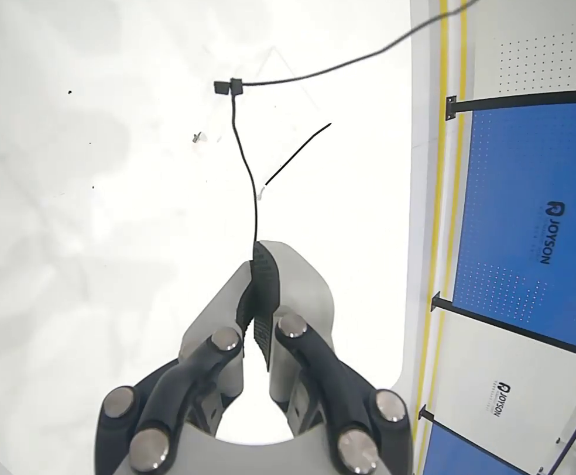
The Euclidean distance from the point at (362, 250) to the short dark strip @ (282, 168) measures 7.6 inches.
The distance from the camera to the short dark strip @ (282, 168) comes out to 11.8 inches.
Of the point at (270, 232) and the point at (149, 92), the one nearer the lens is the point at (149, 92).
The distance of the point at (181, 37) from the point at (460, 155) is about 63.8 inches.
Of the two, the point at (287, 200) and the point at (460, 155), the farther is the point at (460, 155).
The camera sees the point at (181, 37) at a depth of 8.2 inches.
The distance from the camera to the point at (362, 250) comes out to 16.8 inches.
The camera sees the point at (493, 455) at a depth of 100.7 inches.
